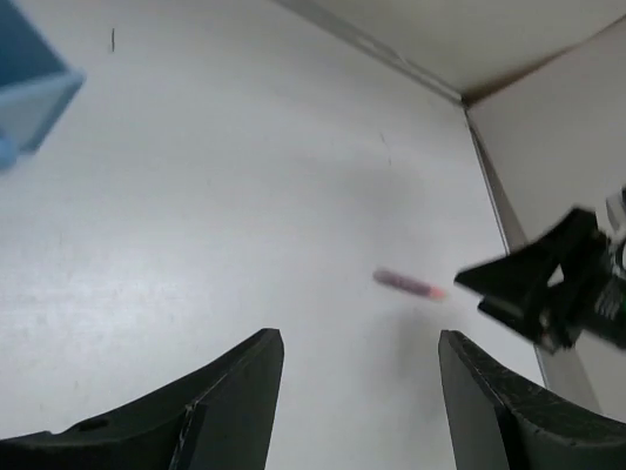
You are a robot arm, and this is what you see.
Input: Along the gripper's pointing direction, would the light blue bin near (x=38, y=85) lie beyond a 20 cm advance?
Output: nope
Input: Test item: indicate whether the light blue bin is located left or right of the gripper.
Output: Relative to the end effector, the light blue bin falls on the left.
